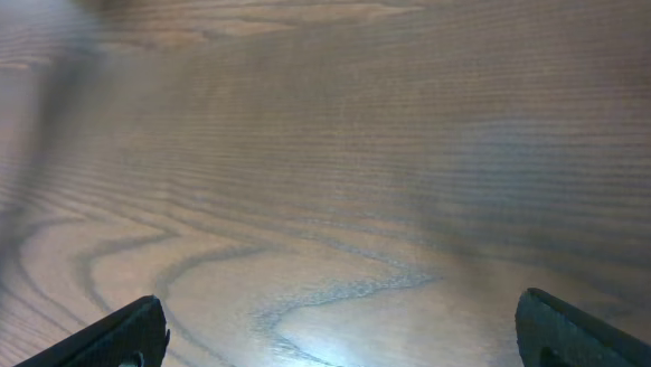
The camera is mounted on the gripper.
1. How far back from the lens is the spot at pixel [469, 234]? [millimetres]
About 192mm from the camera.
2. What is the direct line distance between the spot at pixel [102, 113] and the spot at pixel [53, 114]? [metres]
They're about 0.090m apart.
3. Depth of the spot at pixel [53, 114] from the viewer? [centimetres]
The spot at pixel [53, 114] sits about 41.2cm away.
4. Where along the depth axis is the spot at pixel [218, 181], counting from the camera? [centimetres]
That's 27.7cm.
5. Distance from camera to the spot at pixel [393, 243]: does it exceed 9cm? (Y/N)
Y
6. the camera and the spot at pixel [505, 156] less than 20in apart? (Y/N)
Y
